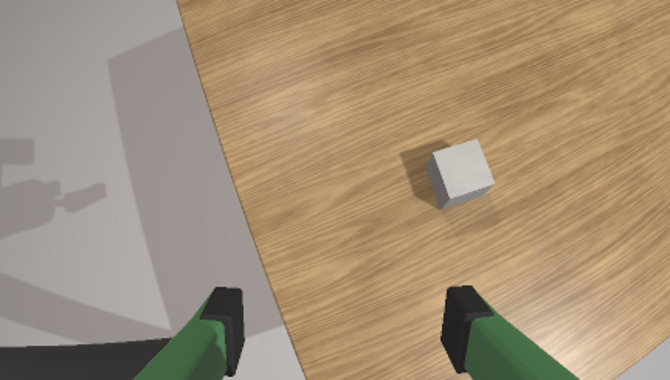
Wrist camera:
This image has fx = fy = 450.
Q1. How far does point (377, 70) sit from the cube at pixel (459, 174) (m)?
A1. 0.147 m

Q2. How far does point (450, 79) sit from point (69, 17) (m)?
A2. 1.639 m

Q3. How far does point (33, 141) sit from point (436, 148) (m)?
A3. 1.457 m

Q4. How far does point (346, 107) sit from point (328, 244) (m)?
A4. 0.136 m

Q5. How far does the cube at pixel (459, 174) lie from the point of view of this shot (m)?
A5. 0.373 m

